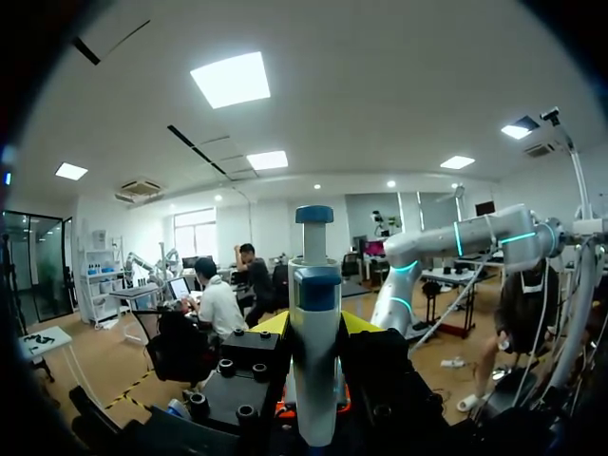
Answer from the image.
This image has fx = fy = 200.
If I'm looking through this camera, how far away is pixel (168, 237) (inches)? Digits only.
198.8
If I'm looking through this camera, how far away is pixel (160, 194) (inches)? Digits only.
134.3
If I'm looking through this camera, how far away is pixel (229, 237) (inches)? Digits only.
200.9
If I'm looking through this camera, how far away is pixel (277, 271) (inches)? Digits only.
113.1
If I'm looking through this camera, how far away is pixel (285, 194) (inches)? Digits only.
194.6
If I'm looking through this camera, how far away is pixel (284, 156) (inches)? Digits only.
114.7
